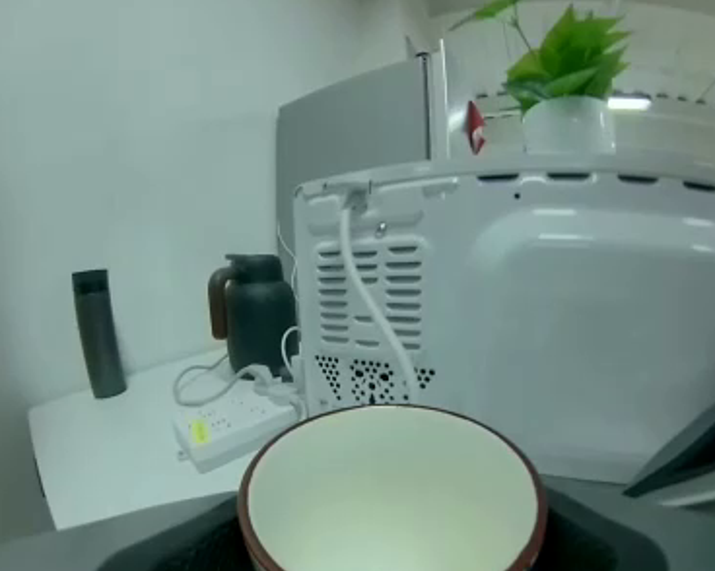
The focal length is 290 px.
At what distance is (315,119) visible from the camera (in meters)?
0.844

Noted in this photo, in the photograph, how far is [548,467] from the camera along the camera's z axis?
153 mm

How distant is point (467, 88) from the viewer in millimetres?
808

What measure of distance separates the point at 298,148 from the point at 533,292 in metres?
0.890

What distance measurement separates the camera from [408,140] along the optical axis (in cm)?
69.5

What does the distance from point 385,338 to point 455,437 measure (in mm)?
130

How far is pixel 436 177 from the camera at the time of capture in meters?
0.197

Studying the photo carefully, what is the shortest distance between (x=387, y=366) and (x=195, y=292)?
2.152ft

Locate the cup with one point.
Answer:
(393, 521)

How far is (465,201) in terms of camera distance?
18.7 centimetres

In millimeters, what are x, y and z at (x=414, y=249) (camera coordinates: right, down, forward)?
(40, -26, 204)

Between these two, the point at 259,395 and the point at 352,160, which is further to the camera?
the point at 352,160

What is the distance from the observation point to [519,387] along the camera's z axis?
16.2 cm

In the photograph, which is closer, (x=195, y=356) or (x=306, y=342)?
(x=306, y=342)

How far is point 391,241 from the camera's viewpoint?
0.212 m

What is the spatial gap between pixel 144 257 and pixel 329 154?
0.538 meters

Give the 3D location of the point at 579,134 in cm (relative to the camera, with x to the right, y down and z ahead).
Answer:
(19.3, -14.6, 21.6)
